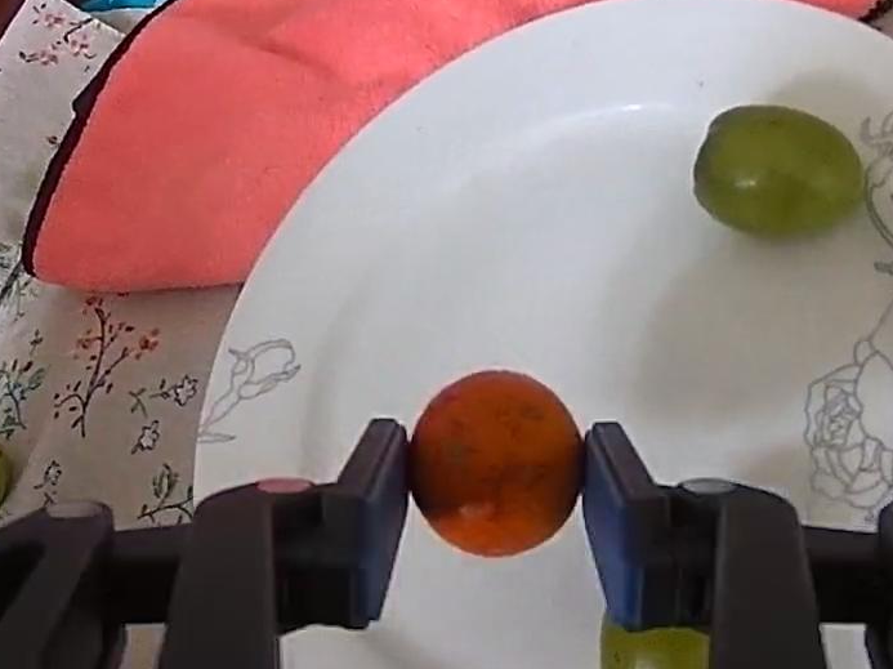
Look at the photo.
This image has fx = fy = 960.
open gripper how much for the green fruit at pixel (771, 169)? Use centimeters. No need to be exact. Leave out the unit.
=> 3
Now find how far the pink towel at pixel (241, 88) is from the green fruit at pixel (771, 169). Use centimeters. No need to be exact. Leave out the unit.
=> 18
